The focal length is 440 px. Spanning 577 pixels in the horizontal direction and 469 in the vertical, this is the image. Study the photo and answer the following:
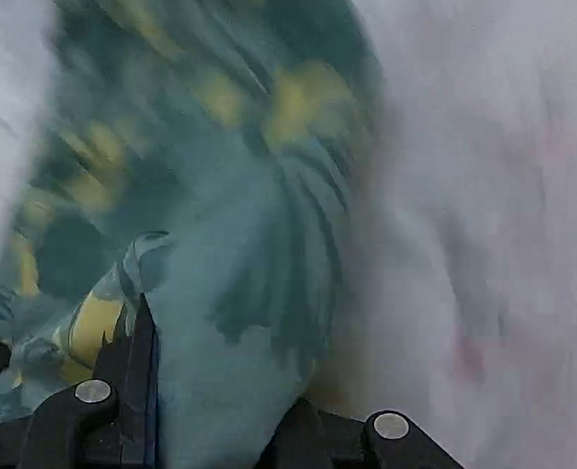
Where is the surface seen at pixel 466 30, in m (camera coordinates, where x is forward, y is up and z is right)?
(0.159, 0.081, 0.080)

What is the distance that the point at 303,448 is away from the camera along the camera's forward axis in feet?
0.231

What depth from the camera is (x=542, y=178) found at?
14.3 centimetres

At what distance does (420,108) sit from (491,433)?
131 millimetres

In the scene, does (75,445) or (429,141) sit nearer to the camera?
(75,445)

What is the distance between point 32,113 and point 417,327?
36.1cm

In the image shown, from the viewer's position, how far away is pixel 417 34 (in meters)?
0.172

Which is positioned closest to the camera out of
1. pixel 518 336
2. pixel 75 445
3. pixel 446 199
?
pixel 75 445

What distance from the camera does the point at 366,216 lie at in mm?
180

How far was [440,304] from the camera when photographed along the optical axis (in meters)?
0.160

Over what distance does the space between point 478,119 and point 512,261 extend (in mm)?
55

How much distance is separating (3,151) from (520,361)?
0.442 metres

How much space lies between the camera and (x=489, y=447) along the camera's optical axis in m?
0.143

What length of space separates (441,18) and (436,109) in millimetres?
42

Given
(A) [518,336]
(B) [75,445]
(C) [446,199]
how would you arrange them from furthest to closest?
(C) [446,199] > (A) [518,336] > (B) [75,445]

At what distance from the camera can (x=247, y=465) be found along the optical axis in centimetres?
7.1

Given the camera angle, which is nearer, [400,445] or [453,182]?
[400,445]

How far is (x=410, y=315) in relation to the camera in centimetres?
16.6

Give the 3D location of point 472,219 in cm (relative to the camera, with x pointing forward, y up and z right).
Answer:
(15.7, 0.4, 7.1)

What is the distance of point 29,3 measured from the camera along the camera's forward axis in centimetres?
37.3

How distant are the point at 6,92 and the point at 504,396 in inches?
19.31

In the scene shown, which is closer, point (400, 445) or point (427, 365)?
point (400, 445)

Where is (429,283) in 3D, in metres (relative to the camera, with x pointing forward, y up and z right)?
(0.164, -0.019, 0.056)
